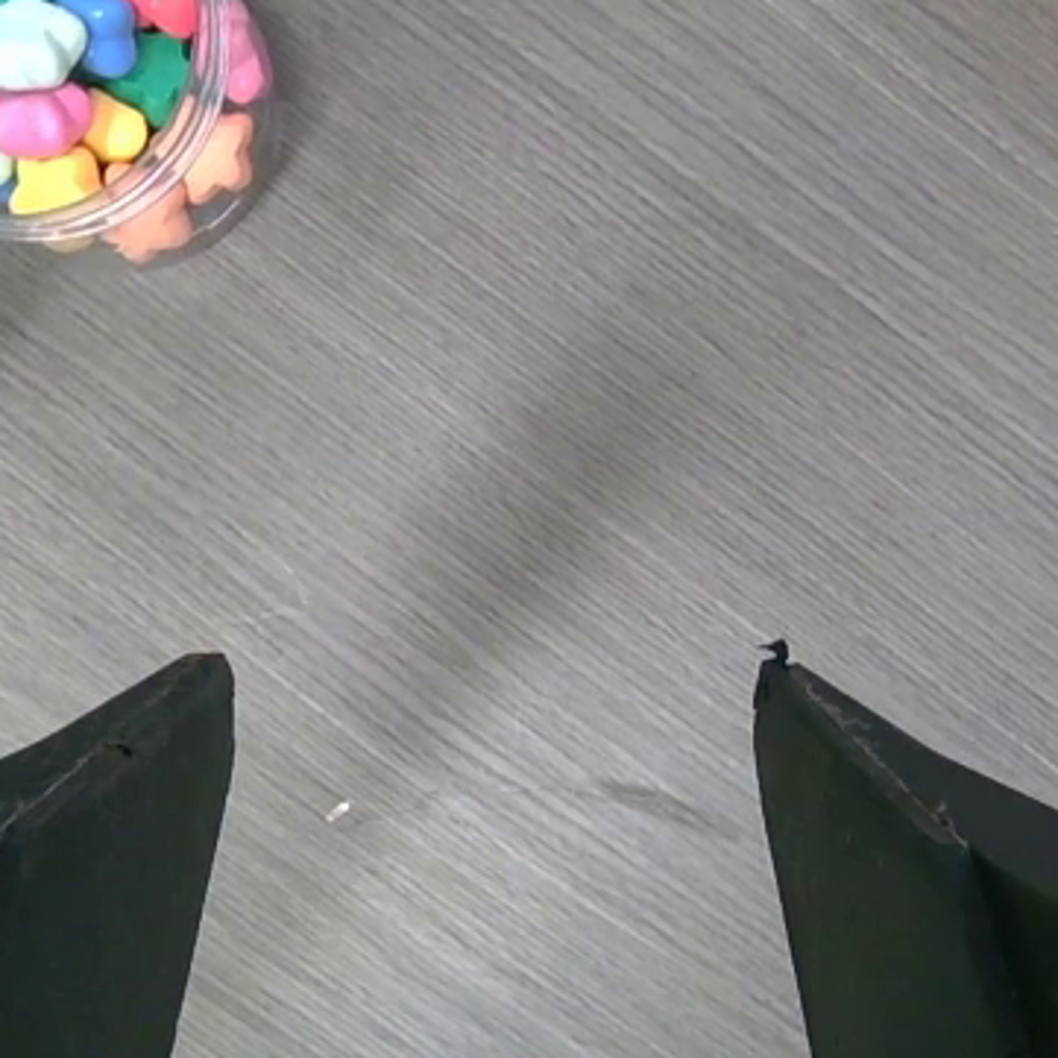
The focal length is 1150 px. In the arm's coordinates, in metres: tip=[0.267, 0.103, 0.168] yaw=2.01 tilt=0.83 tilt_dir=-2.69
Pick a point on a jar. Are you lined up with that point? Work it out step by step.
Jar: at (80, 200)
Where the gripper would land if lowered straight down: (510, 596)
Gap right in the picture ≈ -0.098 m
Gap up in the picture ≈ 0.094 m
Picture right, in the arm's axes = (cos(yaw), sin(yaw)) = (cos(2.01), sin(2.01)) = (-0.425, 0.905)
Picture up, in the arm's axes = (-sin(yaw), cos(yaw)) = (-0.905, -0.425)
Move = gap right · picture right + gap up · picture up = -0.098 · (-0.425, 0.905) + 0.094 · (-0.905, -0.425) = (-0.043, -0.129) m
New position = tip + move = (0.267, 0.103) + (-0.043, -0.129) = (0.224, -0.026) m
Length of the move = √((-0.043)² + (-0.129)²) = 0.136 m
Lined up (within 0.02 m)? 0.136 ≥ 0.02, so no
